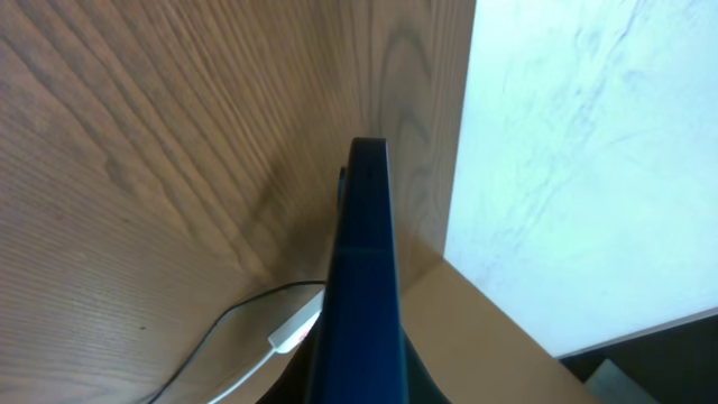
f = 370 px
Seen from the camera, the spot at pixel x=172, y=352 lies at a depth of 41.4 cm.
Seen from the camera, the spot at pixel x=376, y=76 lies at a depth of 33.6 cm.
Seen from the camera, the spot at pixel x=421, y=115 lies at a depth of 43.4 cm.
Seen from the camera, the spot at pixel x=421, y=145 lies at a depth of 48.8 cm.
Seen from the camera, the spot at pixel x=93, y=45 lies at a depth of 17.8 cm.
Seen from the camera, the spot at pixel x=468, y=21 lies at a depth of 37.4 cm.
